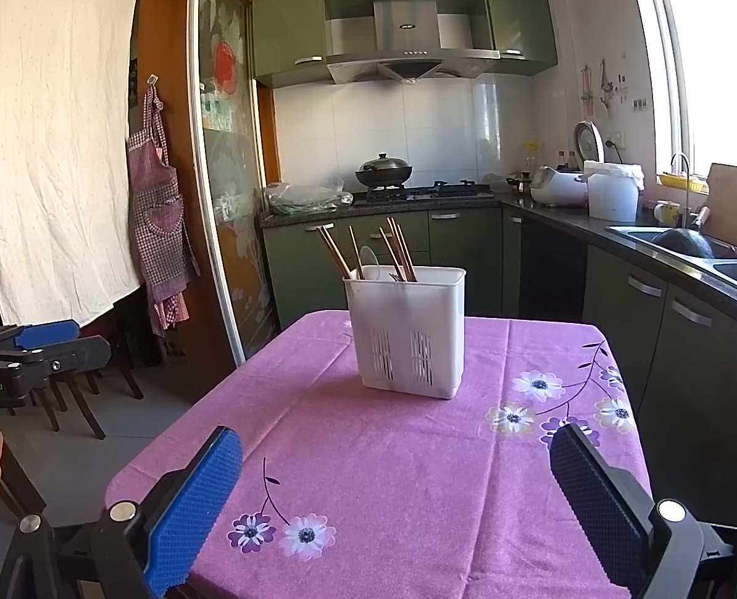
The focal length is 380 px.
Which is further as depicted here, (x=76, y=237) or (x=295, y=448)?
(x=76, y=237)

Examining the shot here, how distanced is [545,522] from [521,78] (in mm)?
2673

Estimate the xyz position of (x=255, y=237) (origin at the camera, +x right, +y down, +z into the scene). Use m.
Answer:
(-0.602, -0.335, 1.958)

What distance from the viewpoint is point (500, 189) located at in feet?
7.350

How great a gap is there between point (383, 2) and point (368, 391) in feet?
7.329

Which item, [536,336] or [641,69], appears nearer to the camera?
[536,336]

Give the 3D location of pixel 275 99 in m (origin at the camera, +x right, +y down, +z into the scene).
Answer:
(-0.622, -1.324, 2.212)

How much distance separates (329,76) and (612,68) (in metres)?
1.629

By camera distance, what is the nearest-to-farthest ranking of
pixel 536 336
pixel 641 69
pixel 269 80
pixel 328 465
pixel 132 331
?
1. pixel 328 465
2. pixel 536 336
3. pixel 641 69
4. pixel 269 80
5. pixel 132 331

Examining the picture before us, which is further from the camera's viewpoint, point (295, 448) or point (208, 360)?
point (208, 360)

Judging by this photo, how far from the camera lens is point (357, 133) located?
2.292 m

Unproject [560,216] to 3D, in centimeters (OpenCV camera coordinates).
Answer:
(72.8, -33.0, 130.1)

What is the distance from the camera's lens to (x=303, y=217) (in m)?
1.947

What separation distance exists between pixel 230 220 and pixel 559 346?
58.74 inches

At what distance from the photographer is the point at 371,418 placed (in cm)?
45.3

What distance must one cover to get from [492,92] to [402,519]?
8.448 feet

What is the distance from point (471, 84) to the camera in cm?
216.2

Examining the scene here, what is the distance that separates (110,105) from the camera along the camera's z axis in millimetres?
1079

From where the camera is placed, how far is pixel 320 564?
0.264 meters

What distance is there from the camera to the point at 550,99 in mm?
1950

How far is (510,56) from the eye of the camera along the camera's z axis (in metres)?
1.724

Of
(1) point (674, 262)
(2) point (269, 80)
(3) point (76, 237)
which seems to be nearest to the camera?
(1) point (674, 262)

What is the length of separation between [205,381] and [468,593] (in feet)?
5.559
